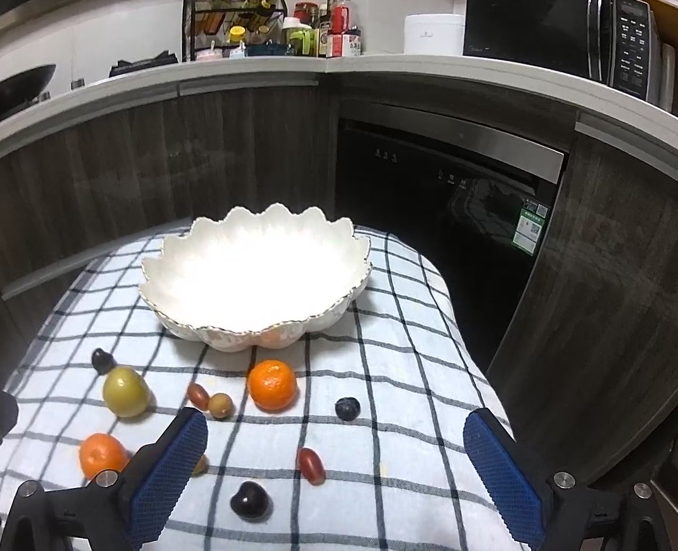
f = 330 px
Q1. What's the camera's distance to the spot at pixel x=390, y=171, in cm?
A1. 70.6cm

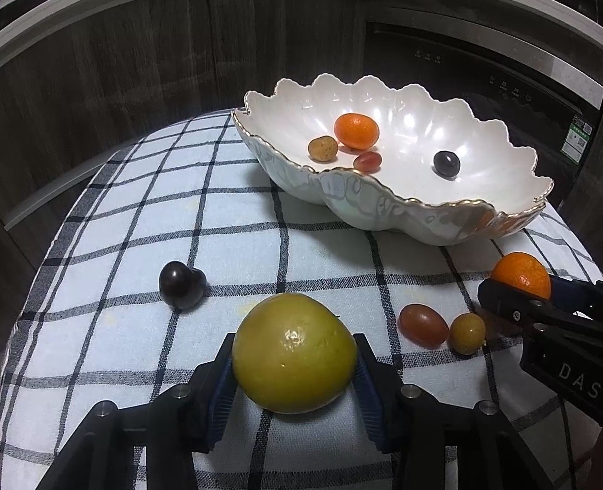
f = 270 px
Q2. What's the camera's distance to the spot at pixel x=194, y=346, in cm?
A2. 13.0cm

